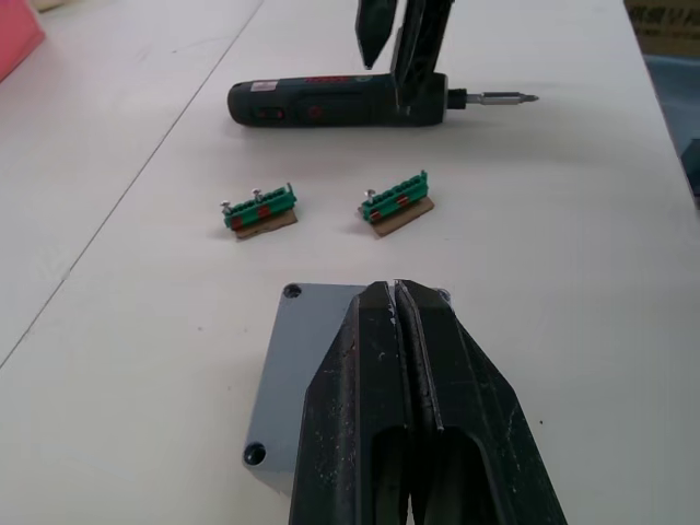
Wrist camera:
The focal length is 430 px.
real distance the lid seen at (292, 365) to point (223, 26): 44 cm
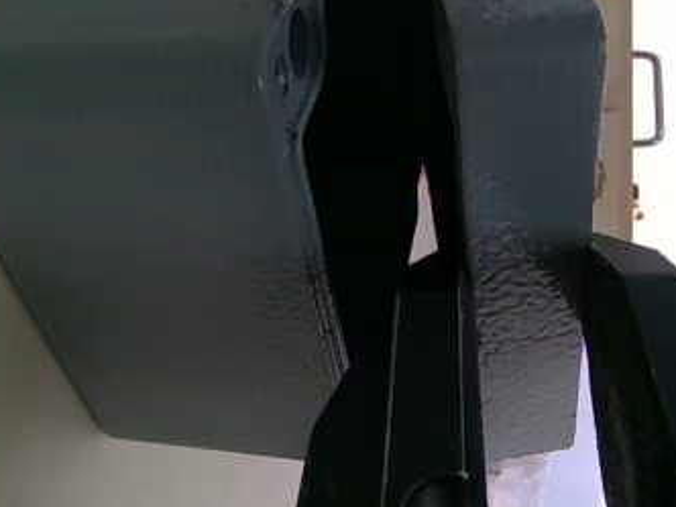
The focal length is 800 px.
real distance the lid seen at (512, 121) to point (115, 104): 4 cm
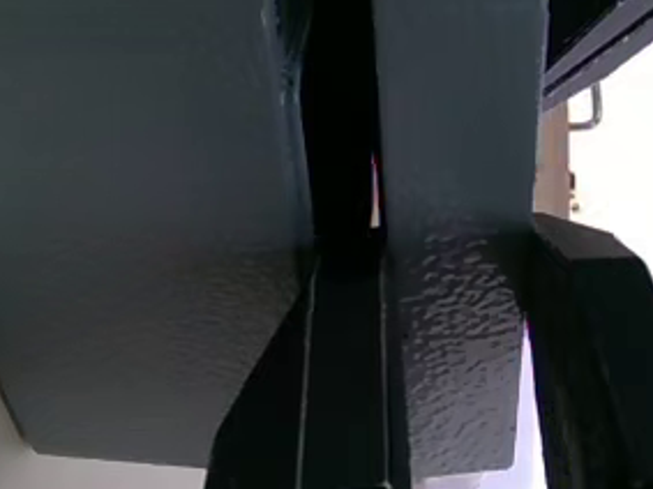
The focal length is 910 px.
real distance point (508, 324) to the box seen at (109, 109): 5 cm
